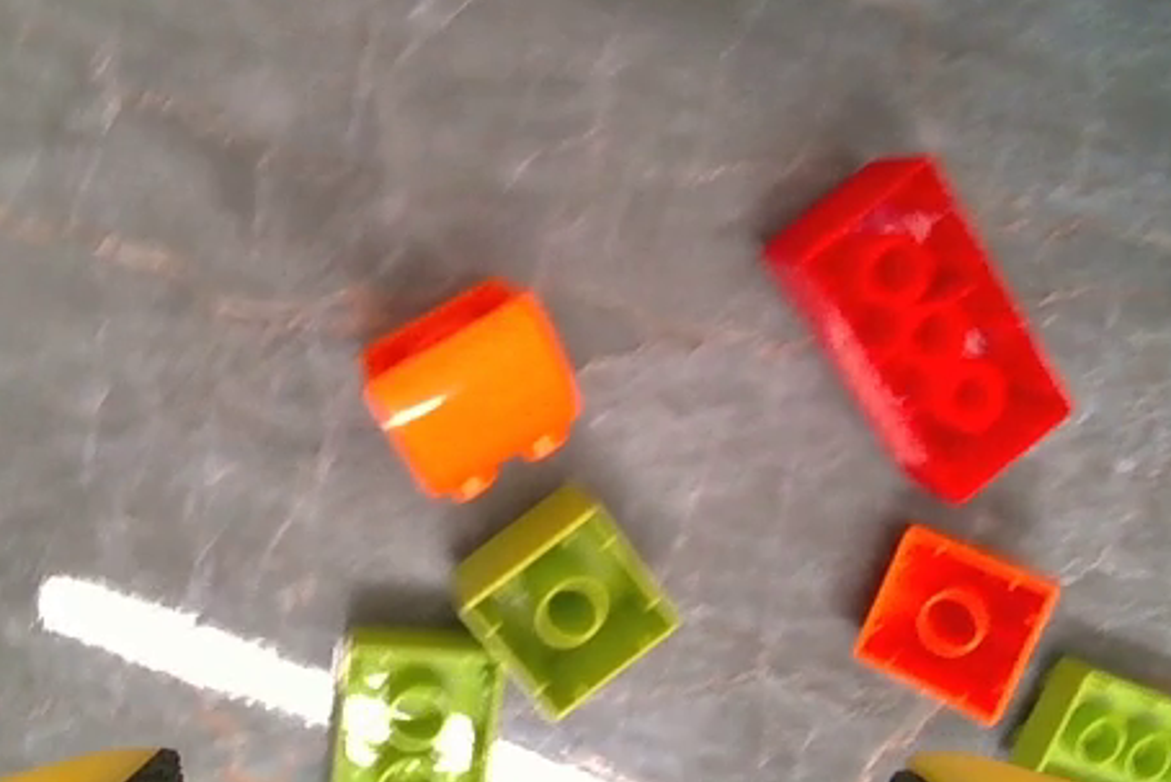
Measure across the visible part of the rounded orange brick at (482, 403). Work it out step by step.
Real span: about 3.2 cm
Endpoints: (430, 311), (512, 457)
Apparent span = sqrt((512 - 430)^2 + (457 - 311)^2) = 167 px
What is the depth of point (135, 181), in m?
0.183
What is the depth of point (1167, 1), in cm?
21.6
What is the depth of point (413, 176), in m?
0.193
